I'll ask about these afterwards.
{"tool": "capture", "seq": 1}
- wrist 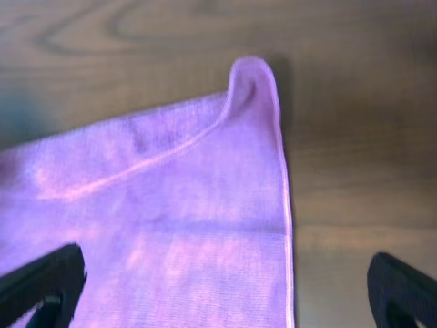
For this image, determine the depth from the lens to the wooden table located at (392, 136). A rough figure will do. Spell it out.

Two hundred twenty-eight millimetres.

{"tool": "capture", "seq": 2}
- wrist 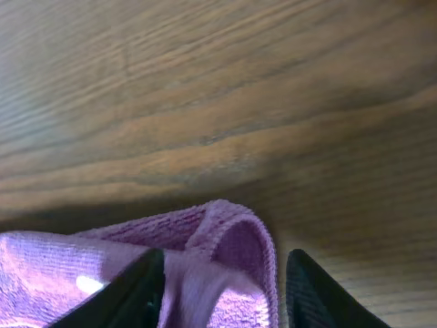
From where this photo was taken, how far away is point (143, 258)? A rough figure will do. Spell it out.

Eighty-three millimetres.

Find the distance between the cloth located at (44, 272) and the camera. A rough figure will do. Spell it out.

One hundred forty-eight millimetres.

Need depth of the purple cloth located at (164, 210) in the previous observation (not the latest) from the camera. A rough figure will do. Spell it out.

Two hundred sixty-two millimetres.

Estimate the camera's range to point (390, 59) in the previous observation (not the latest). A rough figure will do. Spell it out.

Two hundred forty-two millimetres.

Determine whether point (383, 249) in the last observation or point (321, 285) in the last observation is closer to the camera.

Point (321, 285) in the last observation.

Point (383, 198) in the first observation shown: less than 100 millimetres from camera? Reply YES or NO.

NO.

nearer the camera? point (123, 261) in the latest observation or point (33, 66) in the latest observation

Point (123, 261) in the latest observation.

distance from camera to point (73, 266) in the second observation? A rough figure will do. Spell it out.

One hundred thirty-nine millimetres.

